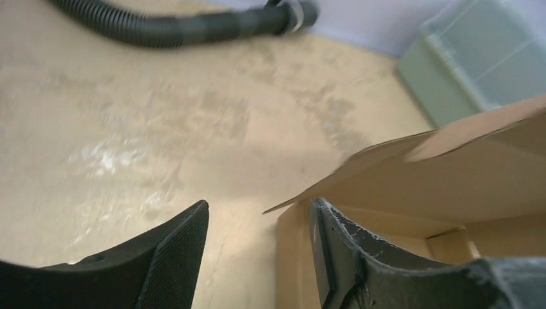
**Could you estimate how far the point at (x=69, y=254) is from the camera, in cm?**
26.1 centimeters

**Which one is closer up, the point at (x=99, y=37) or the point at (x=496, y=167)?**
the point at (x=496, y=167)

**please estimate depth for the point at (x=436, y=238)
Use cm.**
40.3 centimeters

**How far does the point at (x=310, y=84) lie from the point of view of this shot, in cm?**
50.5 centimeters

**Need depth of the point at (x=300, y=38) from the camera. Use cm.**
56.3 centimeters

